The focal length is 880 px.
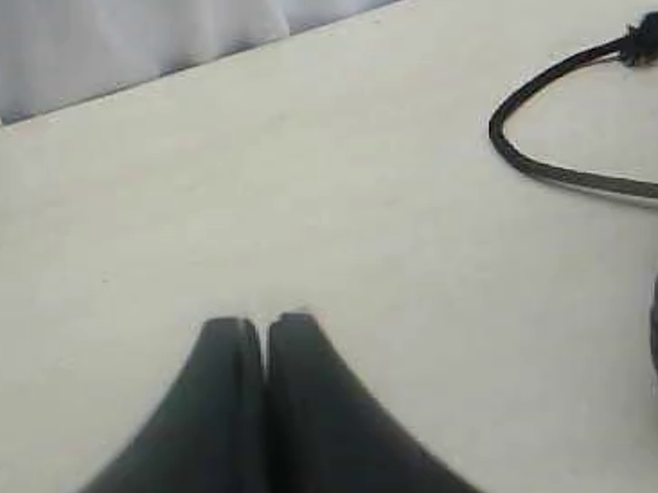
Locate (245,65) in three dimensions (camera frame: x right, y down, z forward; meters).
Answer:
(-0.065, -0.142, 0.685)

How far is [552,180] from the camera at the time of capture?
1.523 ft

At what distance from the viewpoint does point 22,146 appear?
26.25 inches

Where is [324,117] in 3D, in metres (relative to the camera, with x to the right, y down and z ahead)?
(-0.003, -0.085, 0.582)

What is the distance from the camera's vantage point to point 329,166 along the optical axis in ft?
1.75

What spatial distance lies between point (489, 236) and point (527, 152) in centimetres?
7.5

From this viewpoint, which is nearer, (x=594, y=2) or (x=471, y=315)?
(x=471, y=315)

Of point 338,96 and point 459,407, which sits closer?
point 459,407

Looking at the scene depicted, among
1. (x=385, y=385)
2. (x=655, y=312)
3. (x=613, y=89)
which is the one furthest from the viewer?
(x=613, y=89)

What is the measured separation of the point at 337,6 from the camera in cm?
71.3

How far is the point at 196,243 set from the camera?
1.645 ft

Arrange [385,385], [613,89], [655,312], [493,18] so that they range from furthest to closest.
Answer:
1. [493,18]
2. [613,89]
3. [385,385]
4. [655,312]

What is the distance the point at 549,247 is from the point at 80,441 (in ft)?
0.76

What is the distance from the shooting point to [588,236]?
42.5 centimetres

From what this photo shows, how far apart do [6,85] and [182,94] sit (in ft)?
0.50

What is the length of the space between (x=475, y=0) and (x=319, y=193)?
0.25 meters

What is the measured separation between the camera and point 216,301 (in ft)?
1.49

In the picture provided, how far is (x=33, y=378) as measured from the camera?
440 mm

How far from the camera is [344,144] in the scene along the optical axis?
54.8 centimetres

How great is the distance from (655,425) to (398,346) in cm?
10.7

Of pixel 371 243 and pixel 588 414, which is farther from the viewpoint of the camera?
pixel 371 243

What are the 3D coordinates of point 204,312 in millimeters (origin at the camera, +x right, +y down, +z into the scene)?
(-64, 33, 451)

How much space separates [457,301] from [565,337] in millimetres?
52
